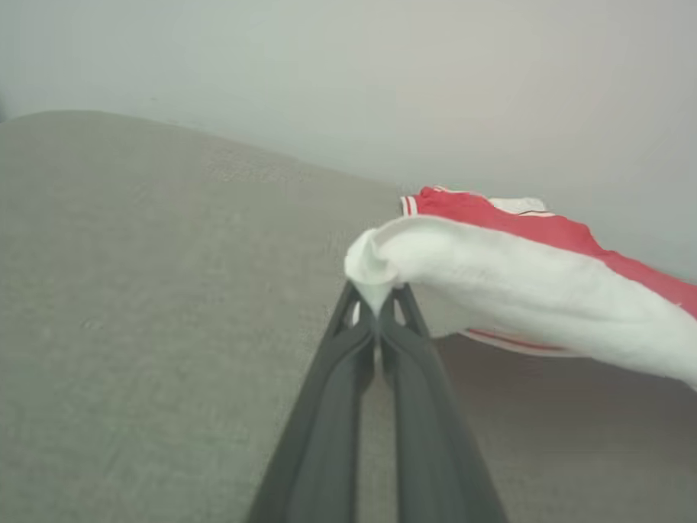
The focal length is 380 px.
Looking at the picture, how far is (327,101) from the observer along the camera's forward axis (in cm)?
54.2

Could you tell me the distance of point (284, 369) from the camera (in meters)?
0.22

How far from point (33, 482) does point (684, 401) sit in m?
0.39

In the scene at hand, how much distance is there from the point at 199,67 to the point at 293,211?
0.37 m

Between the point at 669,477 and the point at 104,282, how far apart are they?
36.4 cm

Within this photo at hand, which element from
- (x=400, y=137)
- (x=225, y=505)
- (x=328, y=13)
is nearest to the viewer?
(x=225, y=505)

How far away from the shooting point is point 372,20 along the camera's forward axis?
46.3 centimetres

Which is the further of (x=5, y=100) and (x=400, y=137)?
(x=5, y=100)

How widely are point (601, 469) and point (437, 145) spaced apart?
456 millimetres

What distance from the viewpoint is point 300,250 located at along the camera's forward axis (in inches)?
11.45

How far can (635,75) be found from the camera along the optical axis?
428 millimetres

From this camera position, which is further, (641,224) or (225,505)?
(641,224)

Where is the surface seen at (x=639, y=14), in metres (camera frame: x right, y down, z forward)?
(0.348, -0.298, 0.388)

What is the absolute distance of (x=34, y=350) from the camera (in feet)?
0.67

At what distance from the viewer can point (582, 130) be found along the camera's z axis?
48.5cm

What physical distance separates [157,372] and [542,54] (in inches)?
20.81

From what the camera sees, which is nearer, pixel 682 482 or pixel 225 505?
pixel 225 505

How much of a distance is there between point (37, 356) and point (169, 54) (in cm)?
50.5

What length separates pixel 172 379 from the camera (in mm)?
203

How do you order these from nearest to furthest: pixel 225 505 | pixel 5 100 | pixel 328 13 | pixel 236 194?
pixel 225 505, pixel 236 194, pixel 328 13, pixel 5 100

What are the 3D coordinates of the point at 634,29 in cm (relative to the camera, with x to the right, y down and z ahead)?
(34.8, -28.5, 39.8)

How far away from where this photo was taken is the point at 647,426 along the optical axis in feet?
0.74

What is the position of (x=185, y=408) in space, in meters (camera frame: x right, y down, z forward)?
(-0.079, 0.071, 0.193)
